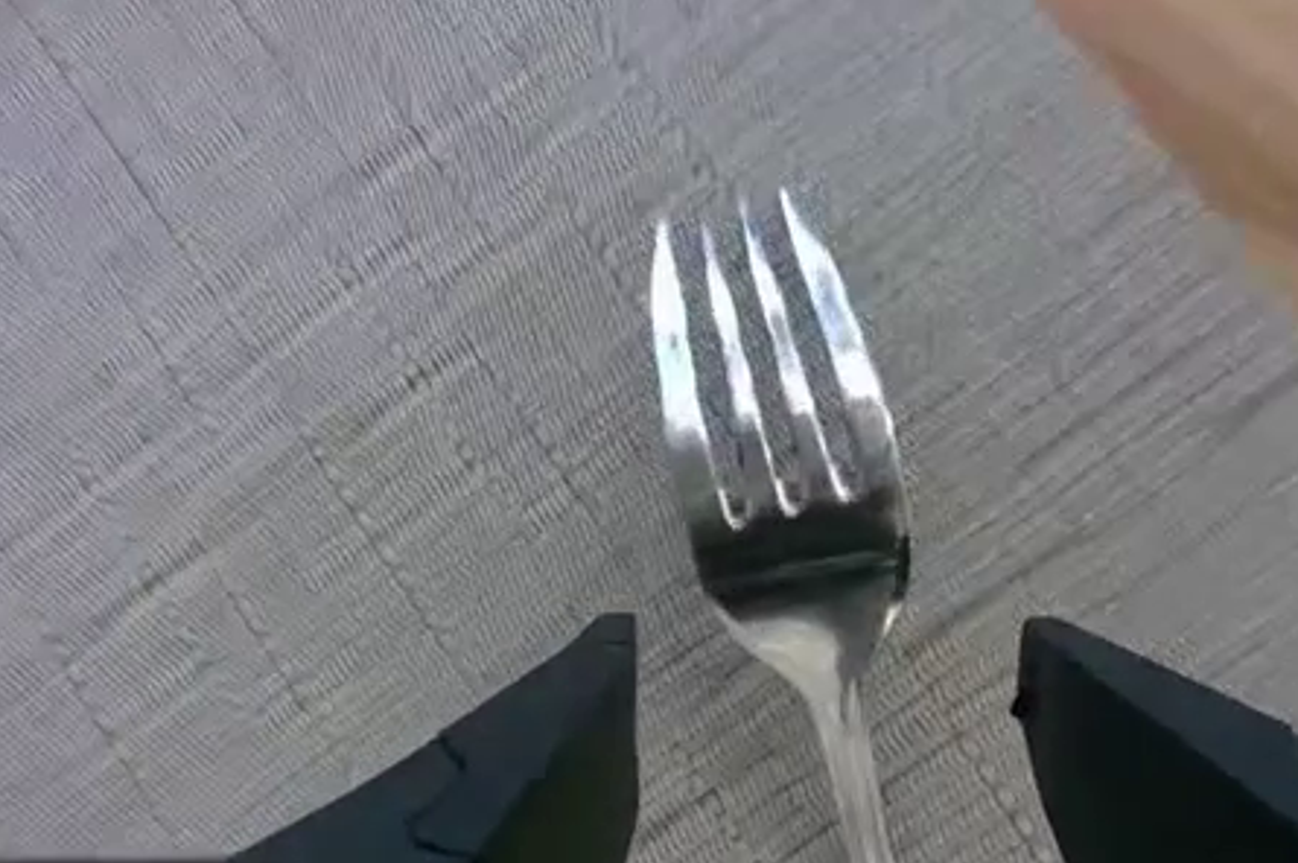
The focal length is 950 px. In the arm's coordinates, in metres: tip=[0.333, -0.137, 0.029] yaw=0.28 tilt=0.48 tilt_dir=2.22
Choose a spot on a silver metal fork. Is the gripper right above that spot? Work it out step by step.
Silver metal fork: at (812, 552)
Spot straight below the gripper: (877, 662)
Gap right in the image ≈ -0.008 m
Gap up in the image ≈ 0.014 m
Image right, in the arm's axes = (cos(yaw), sin(yaw)) = (cos(0.28), sin(0.28)) = (0.961, 0.276)
Image up, in the arm's axes = (-sin(yaw), cos(yaw)) = (-0.276, 0.961)
Move = gap right × image right + gap up × image up = -0.008 × (0.961, 0.276) + 0.014 × (-0.276, 0.961) = (-0.012, 0.011) m
New position = tip + move = (0.333, -0.137) + (-0.012, 0.011) = (0.321, -0.126) m
Length of the move = √((-0.012)² + 0.011²) = 0.016 m
Lined up (within 0.02 m)? 0.016 < 0.02, so yes
